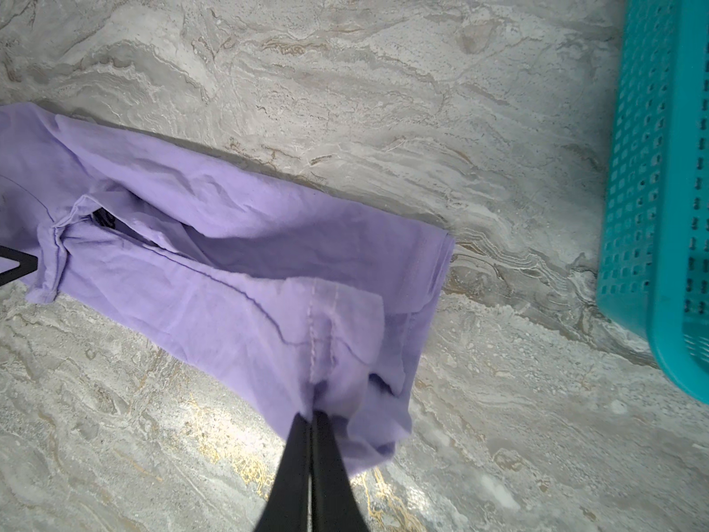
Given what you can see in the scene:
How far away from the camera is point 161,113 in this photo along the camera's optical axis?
12.55 inches

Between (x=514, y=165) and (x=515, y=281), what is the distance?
0.098m

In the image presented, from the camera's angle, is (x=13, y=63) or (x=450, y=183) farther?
(x=13, y=63)

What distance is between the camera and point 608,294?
251 millimetres

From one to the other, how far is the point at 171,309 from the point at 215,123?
196mm

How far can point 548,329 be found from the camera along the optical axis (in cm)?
27.9

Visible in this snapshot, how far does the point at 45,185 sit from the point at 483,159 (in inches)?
19.17

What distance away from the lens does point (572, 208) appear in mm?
285

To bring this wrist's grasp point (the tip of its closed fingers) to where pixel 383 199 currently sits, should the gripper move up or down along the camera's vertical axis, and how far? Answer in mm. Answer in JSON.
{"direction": "up", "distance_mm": 110}

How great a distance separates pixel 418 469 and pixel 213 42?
46.5 centimetres

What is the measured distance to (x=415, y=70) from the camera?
0.304 m

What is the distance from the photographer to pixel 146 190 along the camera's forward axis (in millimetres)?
299

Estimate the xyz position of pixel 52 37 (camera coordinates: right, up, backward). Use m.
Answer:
(-0.404, 0.286, -0.338)

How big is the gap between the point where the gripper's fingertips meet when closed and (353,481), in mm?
224

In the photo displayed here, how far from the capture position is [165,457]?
0.288 m

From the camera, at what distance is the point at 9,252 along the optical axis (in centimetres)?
26.9

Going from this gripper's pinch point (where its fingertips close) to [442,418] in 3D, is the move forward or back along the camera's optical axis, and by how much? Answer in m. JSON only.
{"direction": "forward", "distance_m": 0.182}

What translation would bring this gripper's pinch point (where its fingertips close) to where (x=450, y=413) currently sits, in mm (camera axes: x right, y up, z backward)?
(95, -71, -182)

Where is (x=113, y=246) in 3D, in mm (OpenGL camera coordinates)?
(-270, 21, -297)

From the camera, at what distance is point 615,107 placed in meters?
0.280

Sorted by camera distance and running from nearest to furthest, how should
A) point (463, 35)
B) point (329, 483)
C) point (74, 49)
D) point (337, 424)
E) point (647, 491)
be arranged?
point (329, 483) < point (337, 424) < point (647, 491) < point (463, 35) < point (74, 49)

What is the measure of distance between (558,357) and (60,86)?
0.622 metres

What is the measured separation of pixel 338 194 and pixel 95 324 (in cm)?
30.8

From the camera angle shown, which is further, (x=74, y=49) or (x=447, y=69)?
(x=74, y=49)

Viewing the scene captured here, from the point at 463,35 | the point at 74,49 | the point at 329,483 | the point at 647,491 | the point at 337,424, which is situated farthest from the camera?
the point at 74,49

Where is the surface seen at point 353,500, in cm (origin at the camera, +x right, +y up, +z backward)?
(-0.1, -4.5, -6.3)

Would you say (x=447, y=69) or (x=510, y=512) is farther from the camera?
(x=447, y=69)
